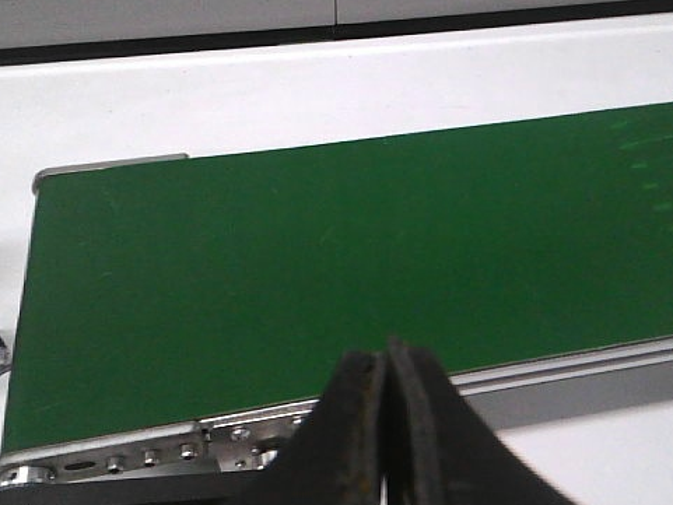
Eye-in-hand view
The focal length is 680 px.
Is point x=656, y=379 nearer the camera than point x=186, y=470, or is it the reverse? point x=186, y=470
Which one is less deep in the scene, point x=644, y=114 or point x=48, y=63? point x=644, y=114
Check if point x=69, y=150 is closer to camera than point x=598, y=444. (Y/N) N
